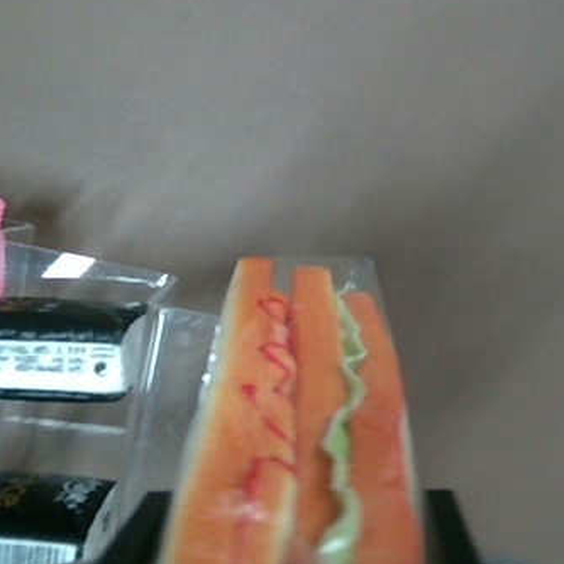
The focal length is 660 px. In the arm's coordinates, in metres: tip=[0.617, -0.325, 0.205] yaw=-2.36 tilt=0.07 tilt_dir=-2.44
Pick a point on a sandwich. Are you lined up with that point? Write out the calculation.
Sandwich: pixel (295, 439)
Spot straight below the gripper: (303, 513)
Offset right in the picture ≈ -0.001 m
Offset up in the picture ≈ 0.021 m
Picture right, in the arm's axes = (cos(yaw), sin(yaw)) = (cos(-2.36), sin(-2.36)) = (-0.710, -0.704)
Picture up, in the arm's axes = (-sin(yaw), cos(yaw)) = (0.704, -0.710)
Move = offset right × picture right + offset up × picture up = -0.001 × (-0.710, -0.704) + 0.021 × (0.704, -0.710) = (0.015, -0.014) m
New position = tip + move = (0.617, -0.325) + (0.015, -0.014) = (0.632, -0.339) m
Distance to move = √(0.015² + (-0.014)²) = 0.021 m
Lined up (within 0.02 m)? 0.021 ≥ 0.02, so no
